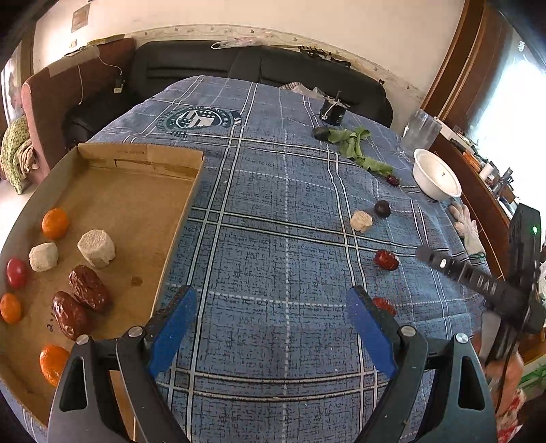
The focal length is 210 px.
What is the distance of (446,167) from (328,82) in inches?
38.33

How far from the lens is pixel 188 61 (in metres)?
0.924

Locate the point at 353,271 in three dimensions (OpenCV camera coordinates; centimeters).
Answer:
(8.7, 4.4, 21.0)

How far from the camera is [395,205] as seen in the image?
0.300 meters

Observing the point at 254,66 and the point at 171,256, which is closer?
the point at 171,256

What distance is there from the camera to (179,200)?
0.205 metres

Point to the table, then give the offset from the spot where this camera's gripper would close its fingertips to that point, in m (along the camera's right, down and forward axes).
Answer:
[273,211], offset (0.001, -0.055, 0.103)

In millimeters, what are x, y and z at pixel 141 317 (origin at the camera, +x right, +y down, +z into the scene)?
(-101, 68, 128)

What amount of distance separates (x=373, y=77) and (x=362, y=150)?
1239 millimetres

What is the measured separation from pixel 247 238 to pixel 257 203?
0.050 metres

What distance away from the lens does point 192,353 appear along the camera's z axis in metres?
0.128

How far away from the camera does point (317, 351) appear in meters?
0.151

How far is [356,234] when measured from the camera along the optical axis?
0.795 ft

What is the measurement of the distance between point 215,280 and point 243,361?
0.071 meters

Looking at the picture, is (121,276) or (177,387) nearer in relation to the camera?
(177,387)

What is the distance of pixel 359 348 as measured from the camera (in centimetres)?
15.8

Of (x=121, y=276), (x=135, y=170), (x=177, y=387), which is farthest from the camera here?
(x=135, y=170)

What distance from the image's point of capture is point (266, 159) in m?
0.285
